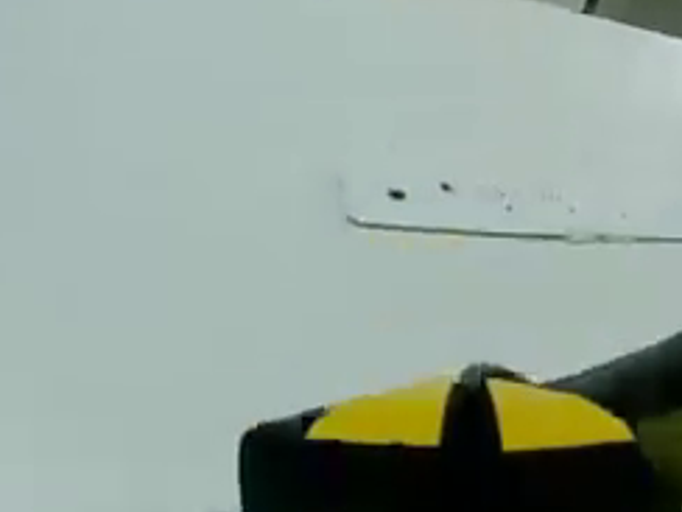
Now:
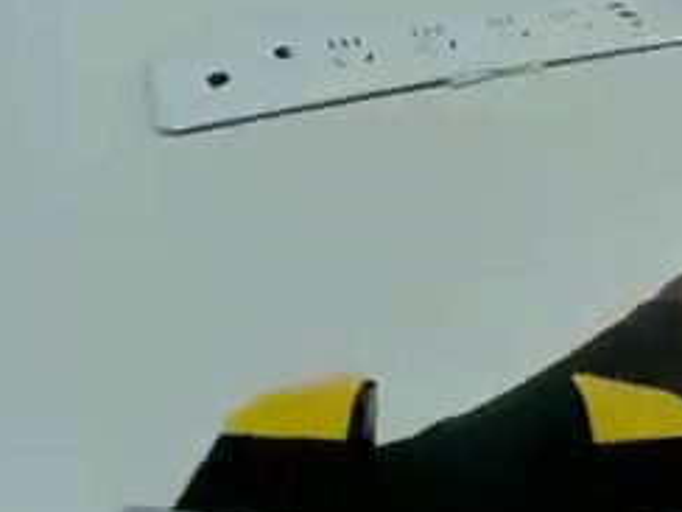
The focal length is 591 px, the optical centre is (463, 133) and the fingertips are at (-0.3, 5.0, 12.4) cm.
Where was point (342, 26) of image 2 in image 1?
[485, 176]
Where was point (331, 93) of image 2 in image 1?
[479, 226]
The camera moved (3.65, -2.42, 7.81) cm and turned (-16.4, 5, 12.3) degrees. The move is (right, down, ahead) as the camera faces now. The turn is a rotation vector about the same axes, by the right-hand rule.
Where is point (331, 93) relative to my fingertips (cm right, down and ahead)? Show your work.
Match in image 1: (479, 226)
Lens distortion: small
With the camera's turn undone = (479, 226) rotated by (16.4, -5, -12.3) degrees = (429, 57)
Shift in x = 429 - 331 = 98 px
Pixels from centre = 429 - 463 = -34 px
Depth = (focal length × move right - pixels from centre × move ahead) / shift = (591 × 3.65 - (-34) × 7.81) / 98 = (2157.15 - (-265.54)) / 98 = 2422.69 / 98 = 24.7 cm
Right of the camera = (x - centre x) × depth / focal length = (331 - 463) × 24.7 / 591 = -5.5 cm
Down from the camera = (y - centre y) × depth / focal length = (93 - 133) × 24.7 / 591 = -1.7 cm
Offset = (right, down, depth) - fingertips = (-5.5, -1.7, 24.7) - (-0.3, 5.0, 12.4) = (-5.2, -6.7, 12.3) cm
Between the fingers? no
